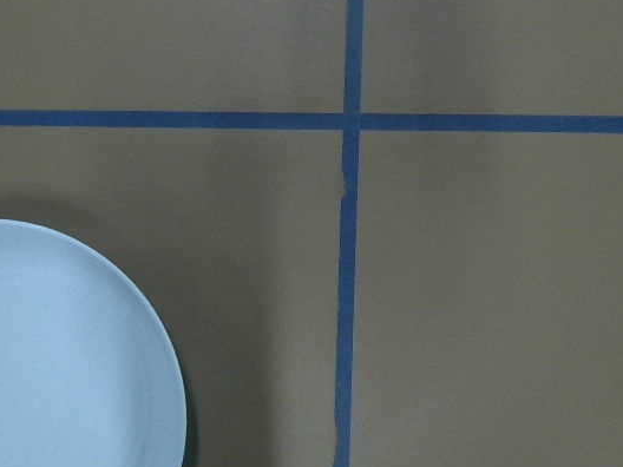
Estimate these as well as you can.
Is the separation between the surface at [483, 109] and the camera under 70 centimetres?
yes
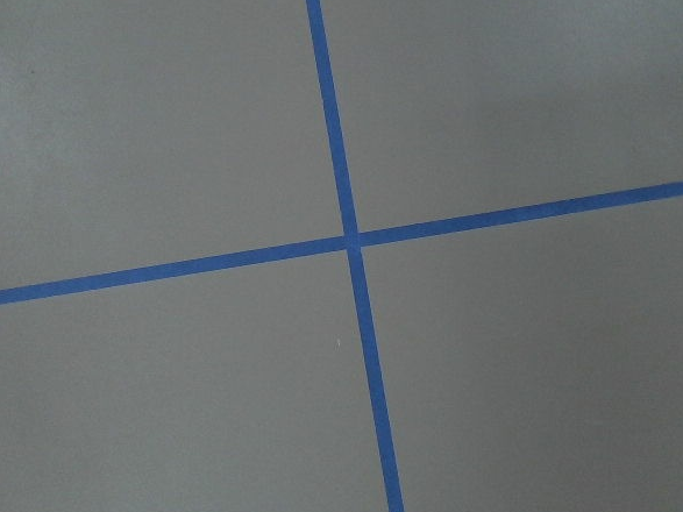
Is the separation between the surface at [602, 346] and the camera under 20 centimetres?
no
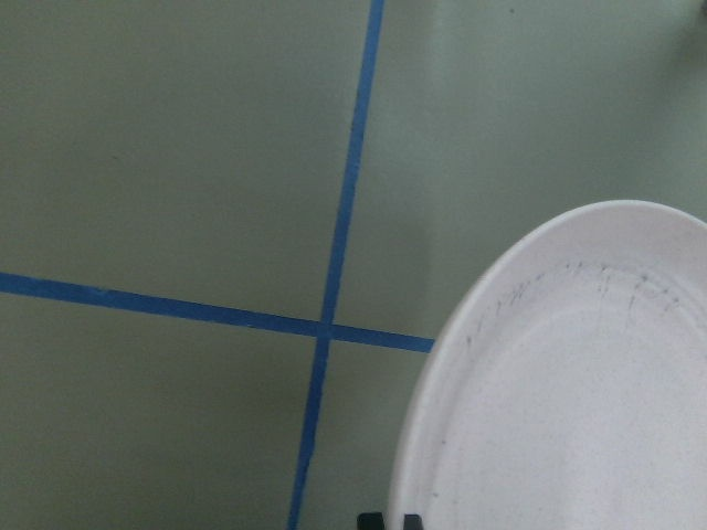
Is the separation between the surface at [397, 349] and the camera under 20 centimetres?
no
